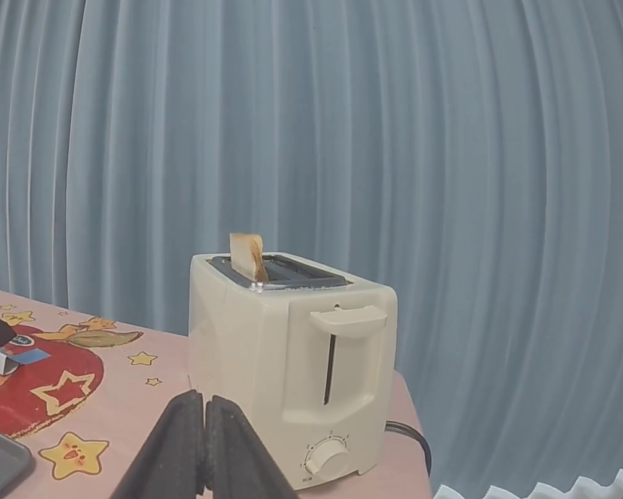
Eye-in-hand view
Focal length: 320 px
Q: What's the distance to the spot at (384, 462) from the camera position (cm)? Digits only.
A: 27.0
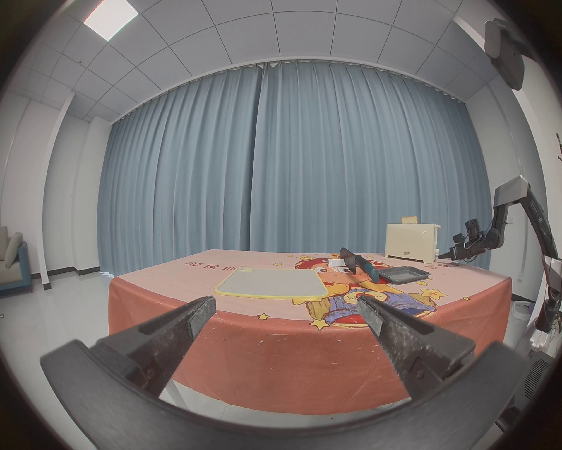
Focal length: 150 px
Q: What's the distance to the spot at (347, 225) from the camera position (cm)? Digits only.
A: 119.7
